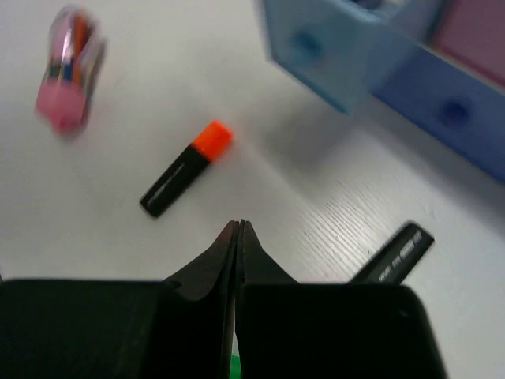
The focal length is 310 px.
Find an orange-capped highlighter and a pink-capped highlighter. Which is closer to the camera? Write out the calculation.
Orange-capped highlighter: at (215, 138), depth ≈ 28.3 cm
Pink-capped highlighter: at (74, 39), depth ≈ 32.2 cm
Depths: 28.3 < 32.2
Answer: orange-capped highlighter
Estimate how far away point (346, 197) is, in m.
0.259
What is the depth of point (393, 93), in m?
0.265
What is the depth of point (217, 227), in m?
0.270
